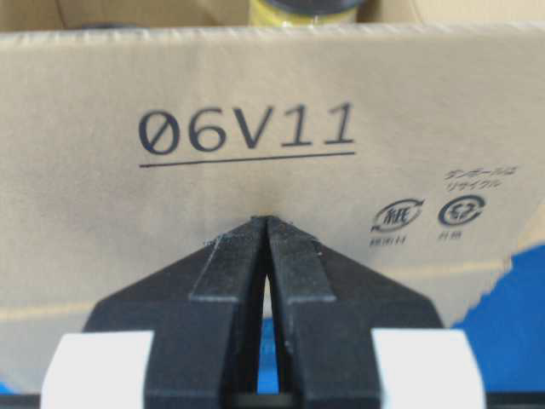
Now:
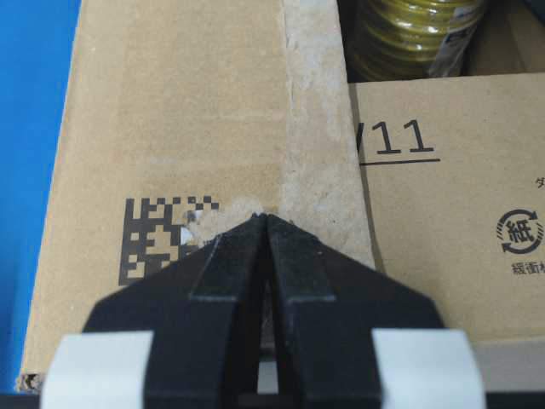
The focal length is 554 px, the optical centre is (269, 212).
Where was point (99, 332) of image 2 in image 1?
on the gripper
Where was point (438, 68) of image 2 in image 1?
hidden
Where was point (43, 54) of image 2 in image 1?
out of view
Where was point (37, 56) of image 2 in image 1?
out of view
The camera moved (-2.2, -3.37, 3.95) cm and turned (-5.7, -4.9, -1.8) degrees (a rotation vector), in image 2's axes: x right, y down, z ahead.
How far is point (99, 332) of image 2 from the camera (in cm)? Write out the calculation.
Match in image 1: it moves with the camera, so can't triangulate
Depth by eye ≈ 7.5 cm
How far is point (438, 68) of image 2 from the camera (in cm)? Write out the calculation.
Match in image 1: hidden, so can't triangulate
Depth by eye ≈ 32.5 cm
